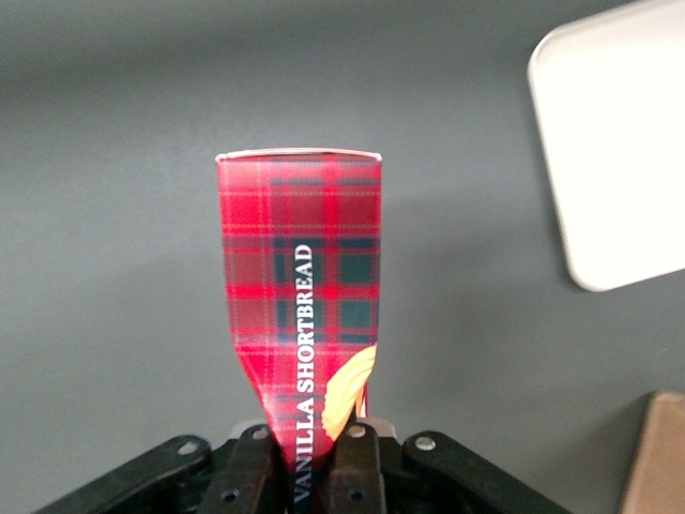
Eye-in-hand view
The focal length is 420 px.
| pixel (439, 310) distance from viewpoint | 45.2 centimetres |
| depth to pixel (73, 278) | 44.7 centimetres |
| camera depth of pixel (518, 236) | 43.8 centimetres |
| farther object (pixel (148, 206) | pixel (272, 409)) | Pixel (148, 206) |
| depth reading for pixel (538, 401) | 46.9 centimetres |
